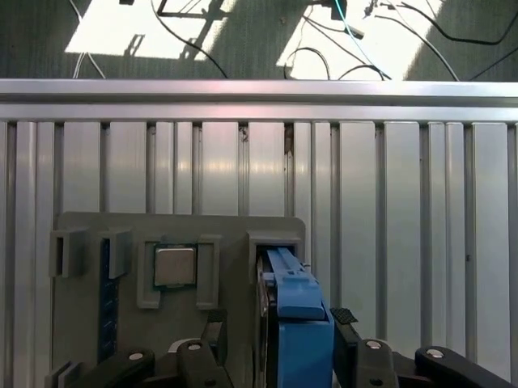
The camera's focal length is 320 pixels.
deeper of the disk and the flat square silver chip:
The flat square silver chip
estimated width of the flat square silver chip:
3.2cm
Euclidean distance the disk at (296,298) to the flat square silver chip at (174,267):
15.9cm
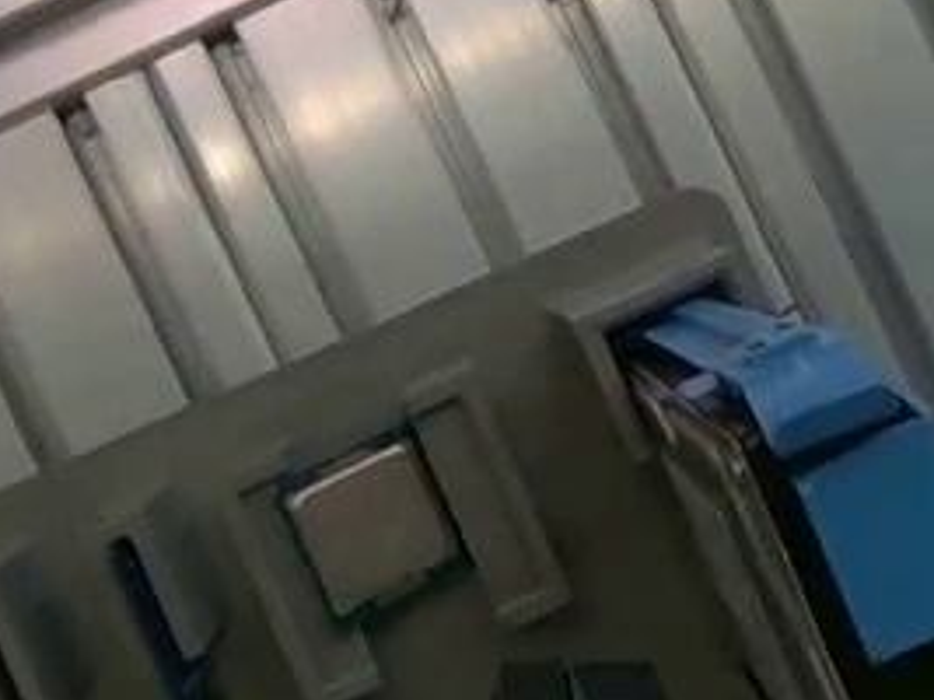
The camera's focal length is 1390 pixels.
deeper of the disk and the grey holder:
The grey holder
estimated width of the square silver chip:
3.2cm
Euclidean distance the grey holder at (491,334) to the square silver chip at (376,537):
5.3cm
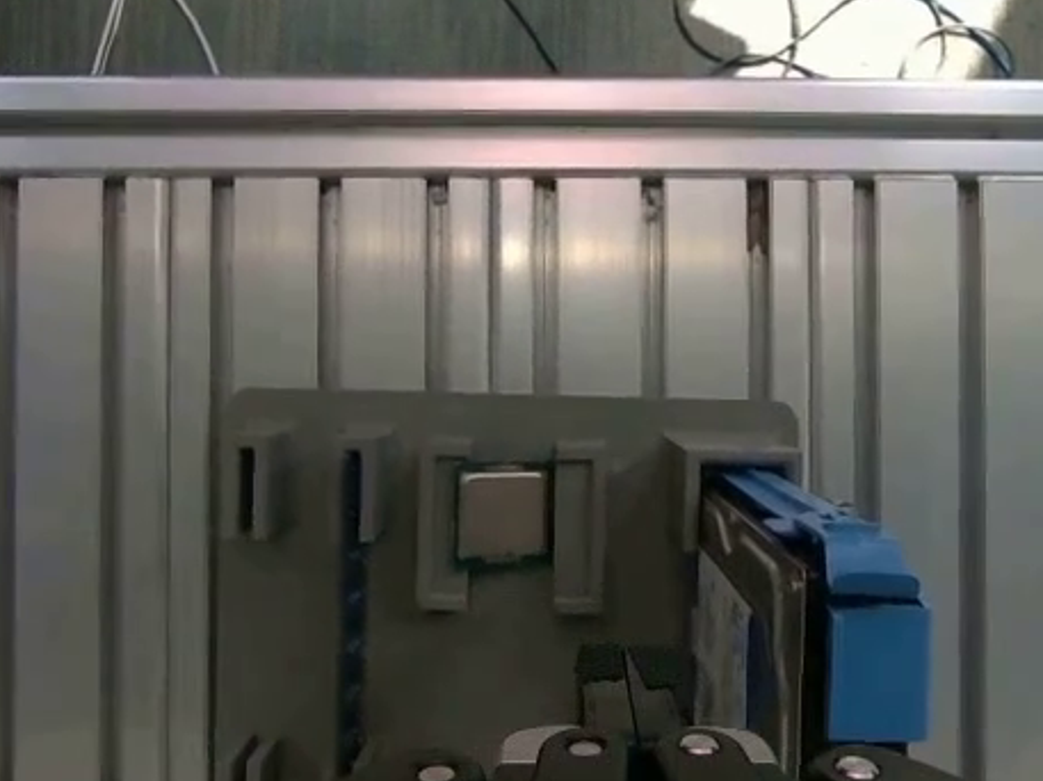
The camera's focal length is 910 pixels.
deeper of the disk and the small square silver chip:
The small square silver chip
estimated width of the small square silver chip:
3.1cm
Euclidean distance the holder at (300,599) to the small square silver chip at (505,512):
8.1cm
